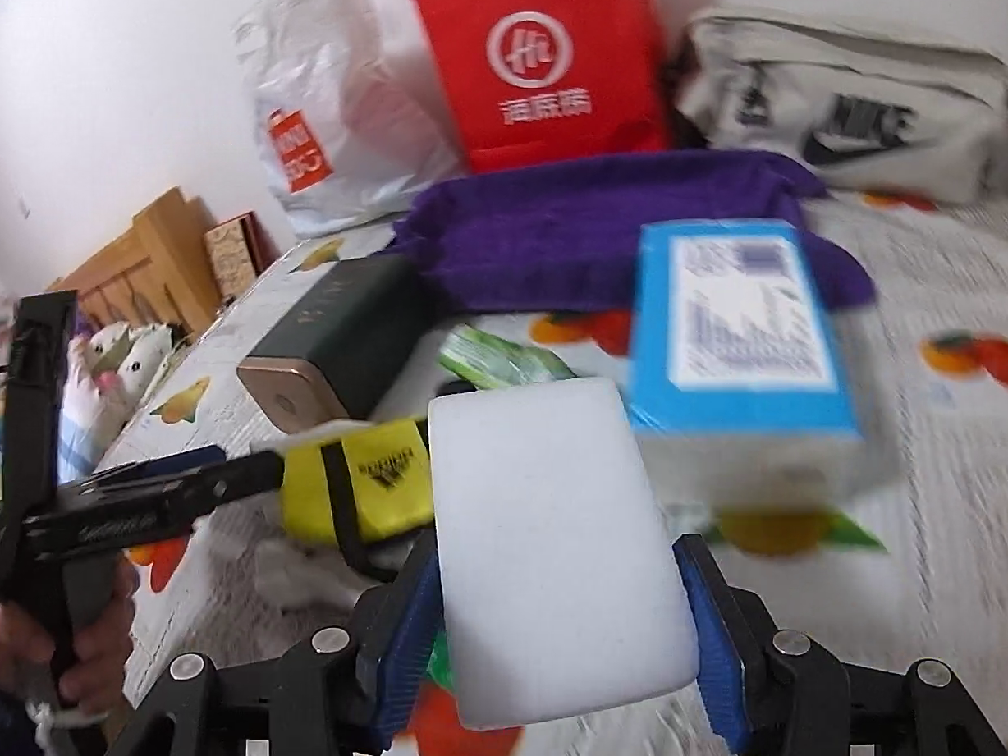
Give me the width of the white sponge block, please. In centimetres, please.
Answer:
4.9
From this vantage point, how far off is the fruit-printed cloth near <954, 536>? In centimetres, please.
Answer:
16.7
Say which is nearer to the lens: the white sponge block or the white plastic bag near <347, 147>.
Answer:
white sponge block
